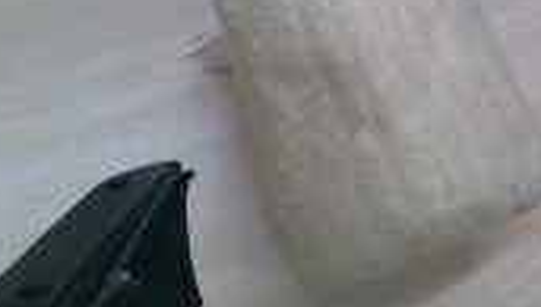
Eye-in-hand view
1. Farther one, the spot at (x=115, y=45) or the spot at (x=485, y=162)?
The spot at (x=115, y=45)
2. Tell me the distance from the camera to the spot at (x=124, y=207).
Roughly 3.4 inches
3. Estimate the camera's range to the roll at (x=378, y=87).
Roughly 5.5 inches
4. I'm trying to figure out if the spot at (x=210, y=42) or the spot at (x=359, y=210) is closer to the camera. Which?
The spot at (x=359, y=210)
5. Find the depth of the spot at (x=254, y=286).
Roughly 7.5 inches
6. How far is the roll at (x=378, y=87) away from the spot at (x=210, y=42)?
Roughly 3.0 inches
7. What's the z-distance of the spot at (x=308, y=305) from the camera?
Roughly 7.5 inches
